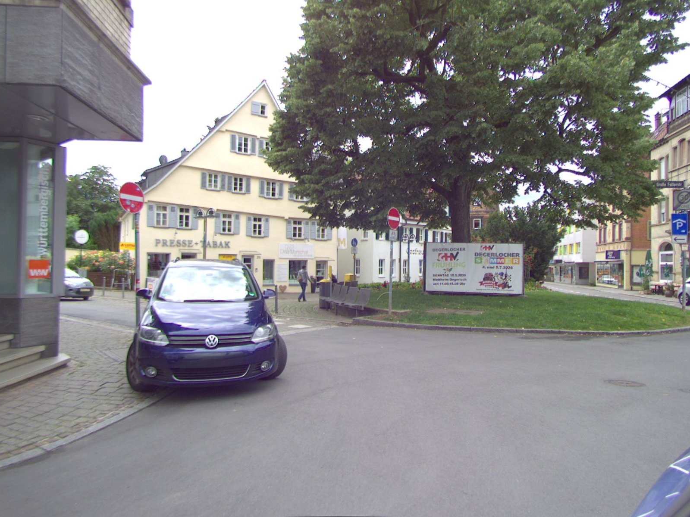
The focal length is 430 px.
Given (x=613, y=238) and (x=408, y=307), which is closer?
(x=408, y=307)

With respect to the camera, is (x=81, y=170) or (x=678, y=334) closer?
(x=678, y=334)

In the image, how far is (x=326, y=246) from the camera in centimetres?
3033

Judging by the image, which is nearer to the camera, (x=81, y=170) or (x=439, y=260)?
(x=439, y=260)

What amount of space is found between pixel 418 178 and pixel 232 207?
644 inches

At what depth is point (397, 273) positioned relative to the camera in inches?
1346

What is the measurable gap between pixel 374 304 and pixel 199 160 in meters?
17.1

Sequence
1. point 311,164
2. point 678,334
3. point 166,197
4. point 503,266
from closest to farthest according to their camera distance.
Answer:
1. point 678,334
2. point 503,266
3. point 311,164
4. point 166,197

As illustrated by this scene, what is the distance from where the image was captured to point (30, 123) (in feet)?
18.0

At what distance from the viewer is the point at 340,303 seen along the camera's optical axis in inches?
542

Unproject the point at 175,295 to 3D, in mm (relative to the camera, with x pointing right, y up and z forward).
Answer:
(-2205, -460, 5552)

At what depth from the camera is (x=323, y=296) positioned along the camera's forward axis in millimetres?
14746

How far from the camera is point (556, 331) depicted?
9.63 meters

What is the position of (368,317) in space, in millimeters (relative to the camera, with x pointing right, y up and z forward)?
(621, -1528, 11568)

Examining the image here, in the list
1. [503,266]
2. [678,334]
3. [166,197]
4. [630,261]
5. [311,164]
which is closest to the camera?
[678,334]

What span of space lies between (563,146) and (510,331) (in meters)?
5.13

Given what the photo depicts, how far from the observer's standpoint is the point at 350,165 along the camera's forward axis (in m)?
14.7

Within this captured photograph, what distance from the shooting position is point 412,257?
1402 inches

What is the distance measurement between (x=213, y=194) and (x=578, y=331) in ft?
71.8

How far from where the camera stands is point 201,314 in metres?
4.96

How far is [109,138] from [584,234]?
63995 mm

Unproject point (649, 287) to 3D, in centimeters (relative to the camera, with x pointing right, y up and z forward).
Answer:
(2383, -214, 3381)

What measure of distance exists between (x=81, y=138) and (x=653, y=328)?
11.7m
